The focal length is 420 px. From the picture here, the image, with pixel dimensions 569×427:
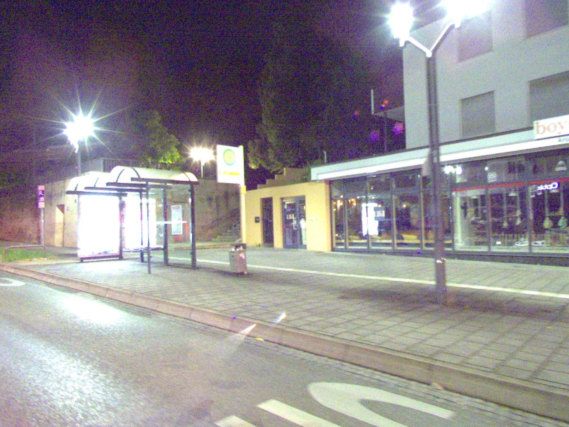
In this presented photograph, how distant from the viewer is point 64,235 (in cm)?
2203

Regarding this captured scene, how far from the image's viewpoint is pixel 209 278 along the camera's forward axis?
10.2 meters

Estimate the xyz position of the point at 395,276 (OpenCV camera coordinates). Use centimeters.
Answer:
(257, 141, 959)

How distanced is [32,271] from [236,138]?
54.9m

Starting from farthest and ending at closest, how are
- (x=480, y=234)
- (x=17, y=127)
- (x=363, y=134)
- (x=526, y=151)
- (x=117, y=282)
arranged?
(x=17, y=127) > (x=363, y=134) > (x=480, y=234) > (x=526, y=151) > (x=117, y=282)

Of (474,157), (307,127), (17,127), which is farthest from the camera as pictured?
(17,127)

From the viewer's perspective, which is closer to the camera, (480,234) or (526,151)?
(526,151)

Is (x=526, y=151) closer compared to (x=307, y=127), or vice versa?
(x=526, y=151)

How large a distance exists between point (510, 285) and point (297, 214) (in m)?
10.6

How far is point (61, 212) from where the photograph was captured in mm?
23076

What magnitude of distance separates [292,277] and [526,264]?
6263 mm

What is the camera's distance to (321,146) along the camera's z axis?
84.1 ft

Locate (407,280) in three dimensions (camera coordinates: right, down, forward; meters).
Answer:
(2.70, 1.42, 9.09)

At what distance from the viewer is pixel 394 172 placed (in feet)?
46.7

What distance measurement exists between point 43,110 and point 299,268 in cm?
5450

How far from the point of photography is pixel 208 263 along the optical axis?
538 inches

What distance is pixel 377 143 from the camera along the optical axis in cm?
2476

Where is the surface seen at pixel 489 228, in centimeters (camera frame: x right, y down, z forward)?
(583, 41, 1164)

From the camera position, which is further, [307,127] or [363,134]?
[307,127]

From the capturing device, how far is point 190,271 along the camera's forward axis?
460 inches

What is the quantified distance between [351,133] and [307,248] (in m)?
10.7

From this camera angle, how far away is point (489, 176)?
38.2 ft

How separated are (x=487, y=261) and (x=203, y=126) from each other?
52815 mm
